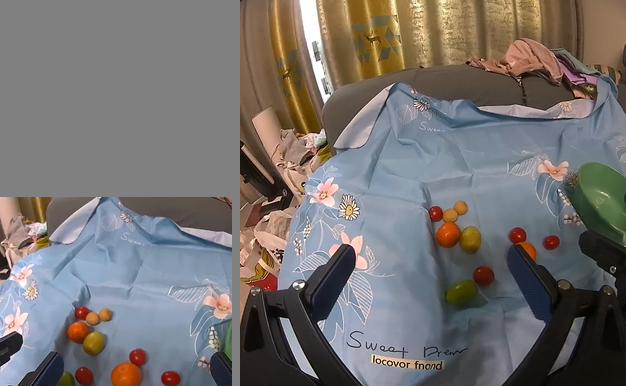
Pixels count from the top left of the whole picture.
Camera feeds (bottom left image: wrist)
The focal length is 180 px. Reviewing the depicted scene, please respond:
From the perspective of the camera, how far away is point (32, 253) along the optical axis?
0.628 metres

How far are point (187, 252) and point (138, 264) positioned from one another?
189 mm

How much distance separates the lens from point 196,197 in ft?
1.744

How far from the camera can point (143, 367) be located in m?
0.276

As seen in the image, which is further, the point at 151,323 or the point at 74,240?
the point at 74,240

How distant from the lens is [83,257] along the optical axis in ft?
1.839

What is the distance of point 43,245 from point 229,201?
803 millimetres

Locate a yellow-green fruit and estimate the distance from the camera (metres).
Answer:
(94, 342), 0.296 metres

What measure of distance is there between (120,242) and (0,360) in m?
0.557

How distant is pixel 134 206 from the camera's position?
1.869 ft

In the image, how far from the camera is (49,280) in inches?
19.02

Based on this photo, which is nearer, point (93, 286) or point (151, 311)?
point (151, 311)

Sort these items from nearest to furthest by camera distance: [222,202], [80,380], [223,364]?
[223,364] → [80,380] → [222,202]

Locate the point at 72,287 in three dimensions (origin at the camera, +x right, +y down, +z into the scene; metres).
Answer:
(-0.103, -0.009, 0.417)

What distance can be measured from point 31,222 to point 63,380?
0.858 meters

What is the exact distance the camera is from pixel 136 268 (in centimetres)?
46.2

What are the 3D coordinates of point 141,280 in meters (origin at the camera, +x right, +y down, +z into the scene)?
(0.060, -0.025, 0.414)

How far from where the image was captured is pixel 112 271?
17.39 inches
